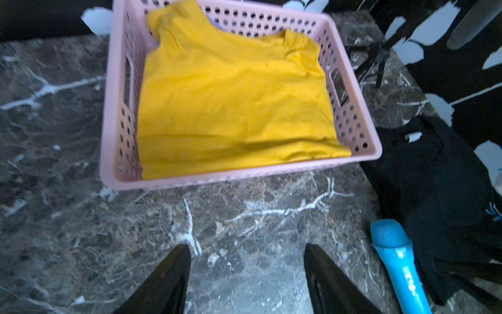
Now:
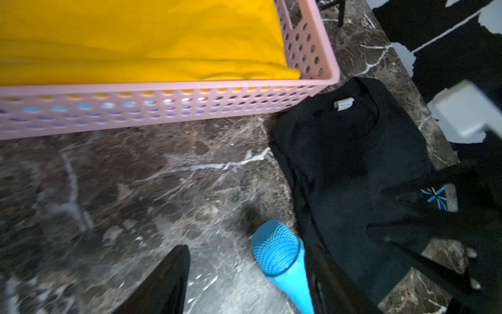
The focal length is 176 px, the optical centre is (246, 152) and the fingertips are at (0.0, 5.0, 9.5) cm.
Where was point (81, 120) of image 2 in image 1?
[203, 181]
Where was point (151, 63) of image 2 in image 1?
[257, 153]
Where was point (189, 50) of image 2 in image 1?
[271, 134]
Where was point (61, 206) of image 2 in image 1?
[184, 236]
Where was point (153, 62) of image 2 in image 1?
[257, 152]
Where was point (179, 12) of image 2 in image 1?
[262, 104]
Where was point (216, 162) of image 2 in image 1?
[279, 209]
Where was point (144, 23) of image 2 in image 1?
[241, 115]
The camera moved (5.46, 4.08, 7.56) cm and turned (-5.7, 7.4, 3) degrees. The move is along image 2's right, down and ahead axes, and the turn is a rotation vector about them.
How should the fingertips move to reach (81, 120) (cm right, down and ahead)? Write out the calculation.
Match in image 1: (203, 181)
Lens distortion: small
Without the rotation = (203, 181) rotated by (5.7, -7.4, -3) degrees = (180, 167)
Shift in x = 180 − 81 = 99 px
Pixels from centre = 180 − 246 = -66 px
Depth = (focal length × move right − pixels from centre × move ahead) ÷ shift = (176 × 5.46 − (-66) × 7.56) ÷ 99 = (960.96 − (-498.96)) ÷ 99 = 1459.92 ÷ 99 = 14.7 cm
Right of the camera ≈ -13.9 cm
Down from the camera ≈ -2.5 cm
Offset = (right, down, depth) − fingertips = (-13.9, -2.5, 14.7) − (0.0, 5.0, 9.5) = (-13.9, -7.5, 5.2) cm
Would the fingertips close on that exact spot? no
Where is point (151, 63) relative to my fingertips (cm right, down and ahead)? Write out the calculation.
Match in image 1: (257, 153)
Lens distortion: small
Without the rotation = (257, 153) rotated by (5.7, -7.4, -3) degrees = (234, 135)
Shift in x = 234 − 151 = 83 px
Pixels from centre = 234 − 246 = -12 px
Depth = (focal length × move right − pixels from centre × move ahead) ÷ shift = (176 × 5.46 − (-12) × 7.56) ÷ 83 = (960.96 − (-90.72)) ÷ 83 = 1051.68 ÷ 83 = 12.7 cm
Right of the camera ≈ -6.9 cm
Down from the camera ≈ -6.0 cm
Offset = (right, down, depth) − fingertips = (-6.9, -6.0, 12.7) − (0.0, 5.0, 9.5) = (-6.9, -11.0, 3.2) cm
Would the fingertips close on that exact spot? no
